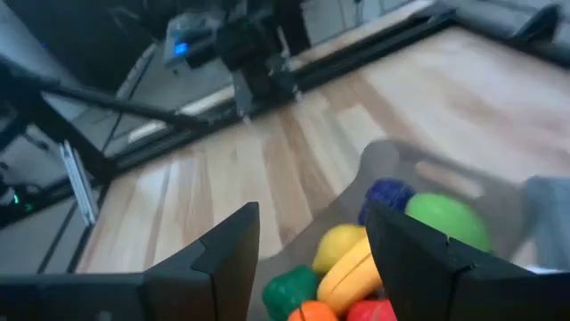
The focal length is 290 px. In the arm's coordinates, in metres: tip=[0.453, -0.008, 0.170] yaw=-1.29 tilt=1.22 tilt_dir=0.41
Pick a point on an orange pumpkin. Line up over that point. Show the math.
Orange pumpkin: pixel (313, 307)
Going straight down, the gripper lands: below the image
Error right in the image: about -0.034 m
Error up in the image: about 0.017 m
Image right, in the arm's axes = (cos(yaw), sin(yaw)) = (cos(-1.29), sin(-1.29)) = (0.277, -0.961)
Image up, in the arm's axes = (-sin(yaw), cos(yaw)) = (0.961, 0.277)
Move = error right * image right + error up * image up = -0.034 * (0.277, -0.961) + 0.017 * (0.961, 0.277) = (0.007, 0.037) m
Goal = tip + move = (0.453, -0.008) + (0.007, 0.037) = (0.460, 0.029) m
Length of the move = sqrt(0.007^2 + 0.037^2) = 0.038 m
Lined up before moving (within 0.02 m)? 0.038 >= 0.02, so no
